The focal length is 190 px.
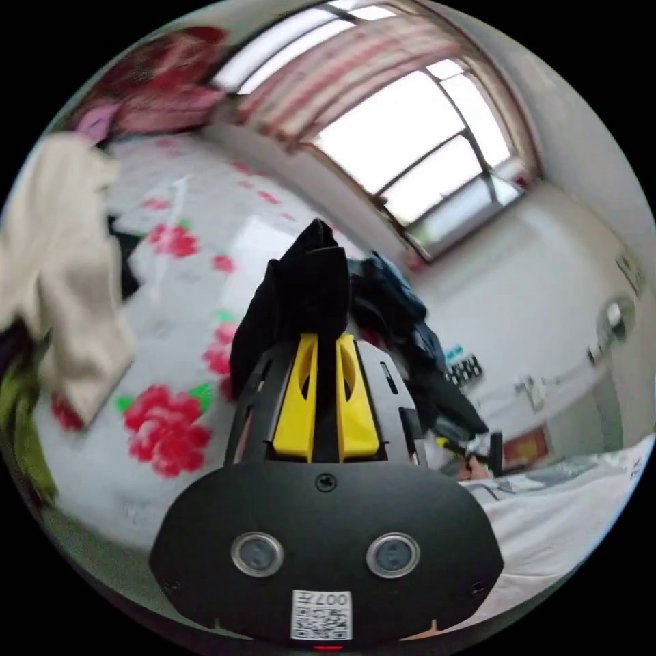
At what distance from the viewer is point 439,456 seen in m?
0.69

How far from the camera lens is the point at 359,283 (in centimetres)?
67.4
